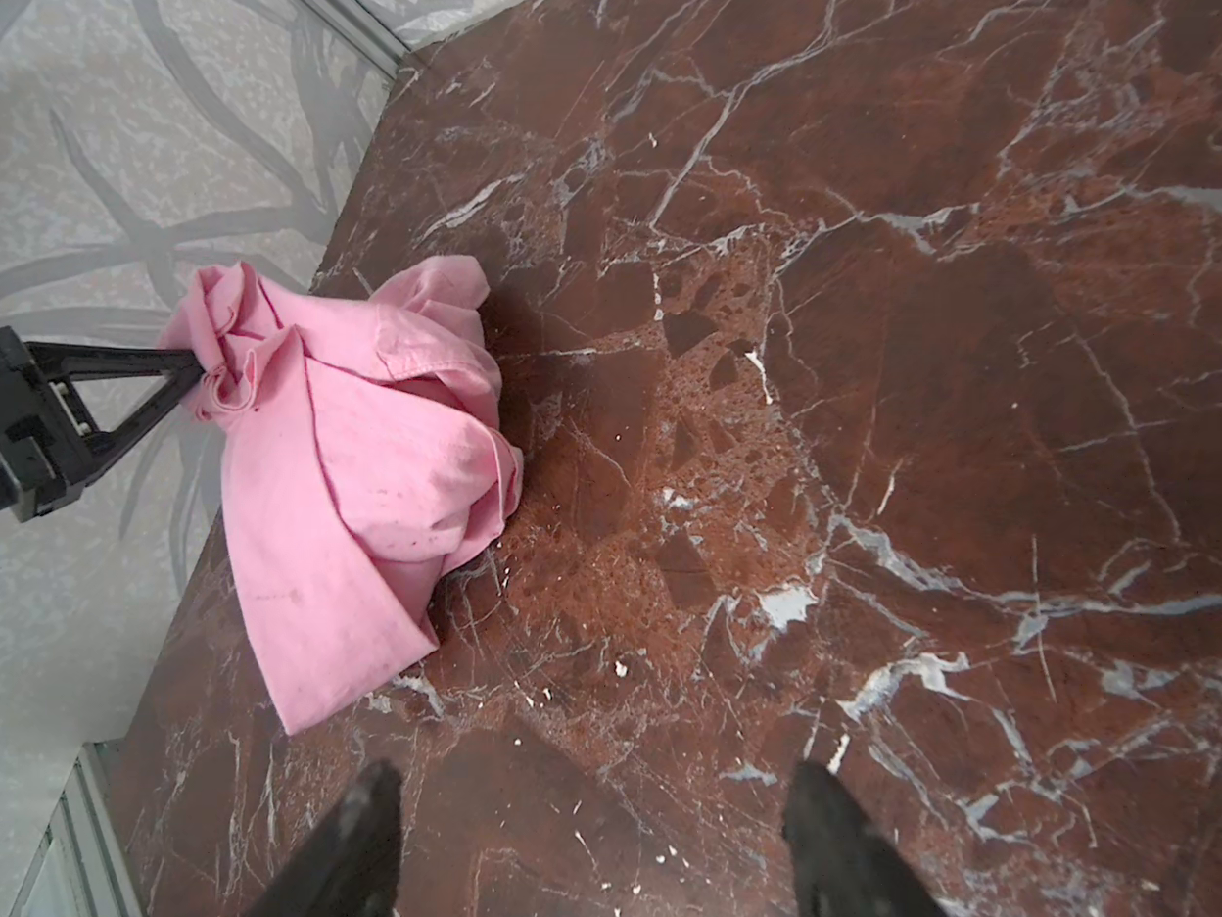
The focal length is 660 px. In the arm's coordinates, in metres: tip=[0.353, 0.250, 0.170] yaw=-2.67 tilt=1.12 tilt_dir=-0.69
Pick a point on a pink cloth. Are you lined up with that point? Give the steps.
Pink cloth: at (351, 395)
Spot straight below the gripper: (912, 795)
Gap right in the image ≈ -0.207 m
Gap up in the image ≈ 0.172 m
Image right, in the arm's axes = (cos(yaw), sin(yaw)) = (cos(-2.67), sin(-2.67)) = (-0.891, -0.454)
Image up, in the arm's axes = (-sin(yaw), cos(yaw)) = (0.454, -0.891)
Move = gap right × image right + gap up × image up = -0.207 × (-0.891, -0.454) + 0.172 × (0.454, -0.891) = (0.263, -0.059) m
Goal = tip + move = (0.353, 0.250) + (0.263, -0.059) = (0.616, 0.191) m
Distance to move = √(0.263² + (-0.059)²) = 0.270 m
Lined up (within 0.02 m)? 0.270 ≥ 0.02, so no
